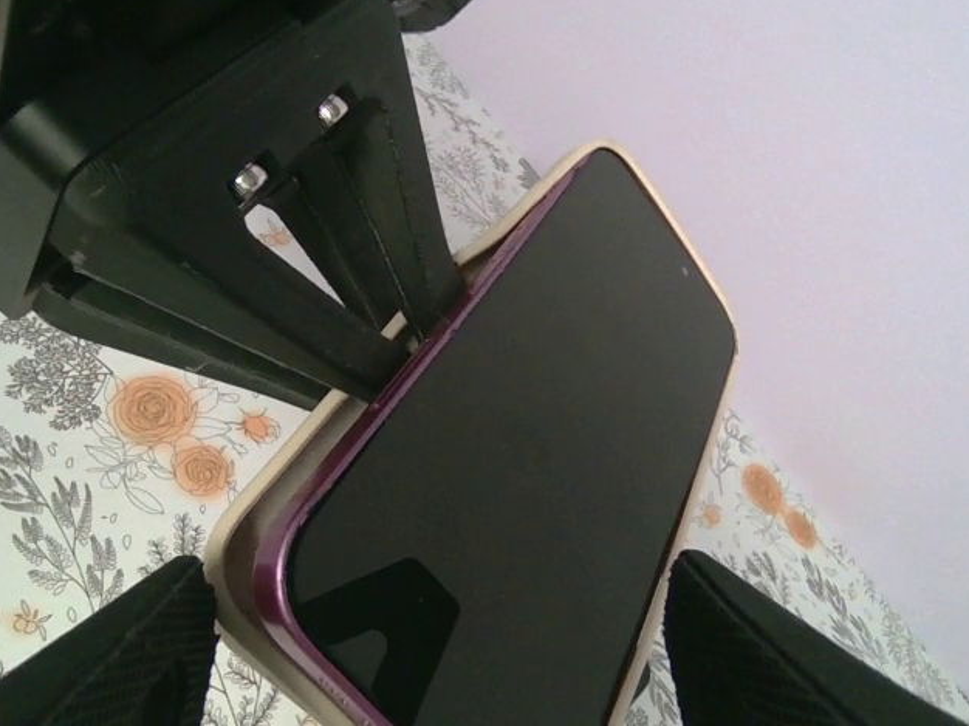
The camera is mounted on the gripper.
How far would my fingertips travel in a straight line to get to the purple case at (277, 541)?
about 2.6 centimetres

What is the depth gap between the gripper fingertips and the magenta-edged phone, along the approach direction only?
about 1.1 centimetres

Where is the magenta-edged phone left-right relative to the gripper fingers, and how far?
0.3 centimetres to the right

